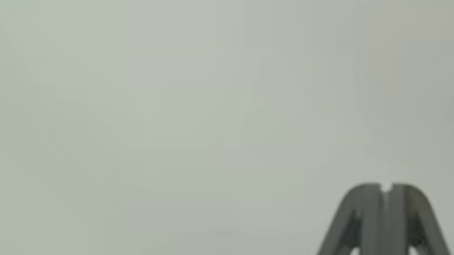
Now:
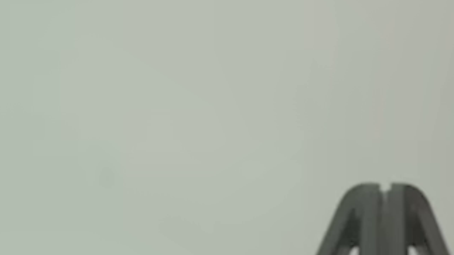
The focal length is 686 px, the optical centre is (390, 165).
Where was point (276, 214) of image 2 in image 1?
[163, 157]
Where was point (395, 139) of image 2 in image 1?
[306, 122]
